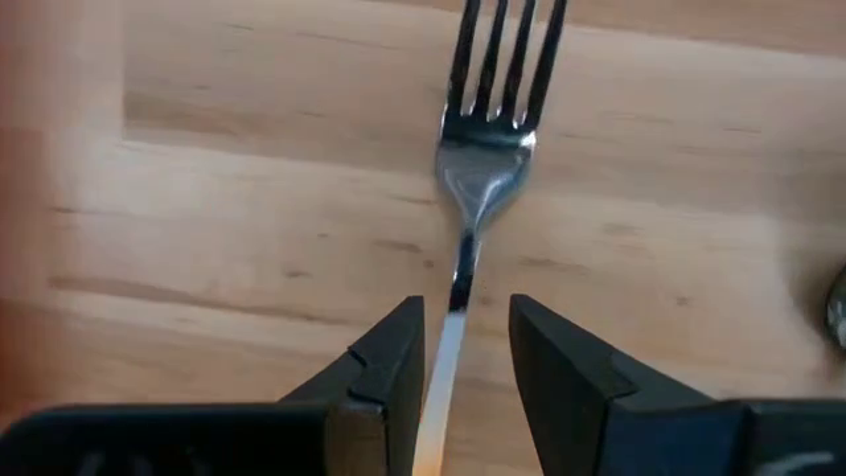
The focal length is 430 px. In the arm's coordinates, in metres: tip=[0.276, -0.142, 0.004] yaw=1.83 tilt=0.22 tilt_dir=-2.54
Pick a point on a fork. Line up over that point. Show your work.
Fork: pixel (485, 146)
Spot straight below the gripper: (471, 297)
Error right in the picture ≈ 0.003 m
Error up in the picture ≈ 0.042 m
Picture right, in the arm's axes = (cos(yaw), sin(yaw)) = (cos(1.83), sin(1.83)) = (-0.256, 0.967)
Picture up, in the arm's axes = (-sin(yaw), cos(yaw)) = (-0.967, -0.256)
Move = error right × picture right + error up × picture up = 0.003 × (-0.256, 0.967) + 0.042 × (-0.967, -0.256) = (-0.041, -0.008) m
New position = tip + move = (0.276, -0.142) + (-0.041, -0.008) = (0.235, -0.150) m
Distance to move = √((-0.041)² + (-0.008)²) = 0.042 m
Lined up to begin with (within 0.02 m)? 0.042 ≥ 0.02, so no
